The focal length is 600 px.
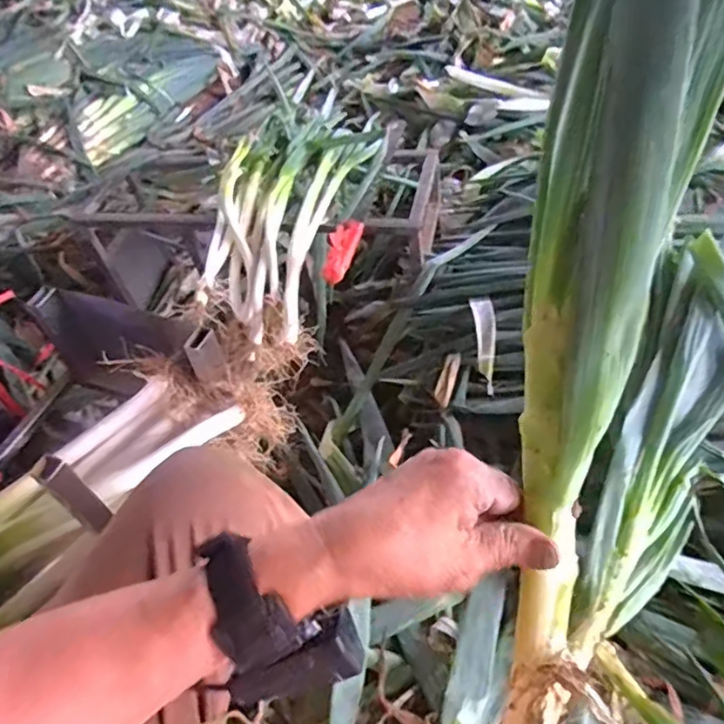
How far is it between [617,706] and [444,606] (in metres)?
0.199

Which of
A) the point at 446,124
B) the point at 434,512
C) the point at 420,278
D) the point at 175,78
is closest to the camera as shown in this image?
the point at 434,512

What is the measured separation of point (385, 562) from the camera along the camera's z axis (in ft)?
0.929

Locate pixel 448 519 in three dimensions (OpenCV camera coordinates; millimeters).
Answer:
(43, 78, 295)

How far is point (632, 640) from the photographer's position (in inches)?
26.47

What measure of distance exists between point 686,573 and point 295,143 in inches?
34.80

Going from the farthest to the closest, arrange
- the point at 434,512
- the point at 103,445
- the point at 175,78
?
1. the point at 175,78
2. the point at 103,445
3. the point at 434,512

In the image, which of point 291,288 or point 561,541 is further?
point 291,288

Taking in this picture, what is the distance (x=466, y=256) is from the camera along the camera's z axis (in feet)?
3.328

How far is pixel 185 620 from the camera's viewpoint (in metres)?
0.279

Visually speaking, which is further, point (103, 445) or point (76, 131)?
point (76, 131)

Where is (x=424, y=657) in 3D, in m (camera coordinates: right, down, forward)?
(0.065, 0.308, 0.622)

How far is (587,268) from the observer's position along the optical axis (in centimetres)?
30.7

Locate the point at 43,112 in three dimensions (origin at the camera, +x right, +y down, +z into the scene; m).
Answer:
(-0.908, -0.710, 1.699)

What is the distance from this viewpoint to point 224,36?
6.329ft

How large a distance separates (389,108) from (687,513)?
1408 mm

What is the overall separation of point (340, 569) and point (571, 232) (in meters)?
0.207

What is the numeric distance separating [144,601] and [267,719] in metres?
0.394

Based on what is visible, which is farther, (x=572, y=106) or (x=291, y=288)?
(x=291, y=288)

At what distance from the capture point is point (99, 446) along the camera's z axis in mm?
820

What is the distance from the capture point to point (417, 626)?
639 millimetres

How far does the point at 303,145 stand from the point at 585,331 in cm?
86.4

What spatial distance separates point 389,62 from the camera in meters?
1.801
